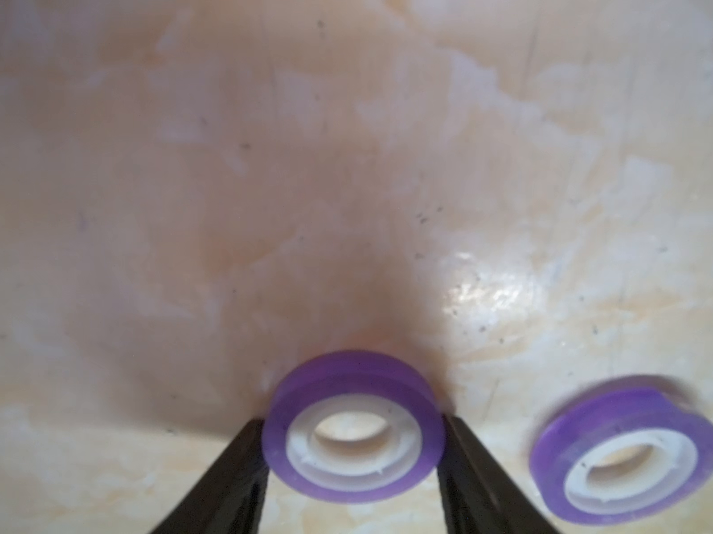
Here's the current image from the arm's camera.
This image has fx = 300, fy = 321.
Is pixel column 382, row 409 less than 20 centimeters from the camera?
Yes.

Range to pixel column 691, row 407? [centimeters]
About 8.8 centimeters.

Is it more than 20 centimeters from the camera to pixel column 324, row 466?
No.

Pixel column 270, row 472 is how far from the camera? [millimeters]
About 101 millimeters.

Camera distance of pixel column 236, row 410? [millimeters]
About 87 millimeters.

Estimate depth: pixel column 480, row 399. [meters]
About 0.089 meters.

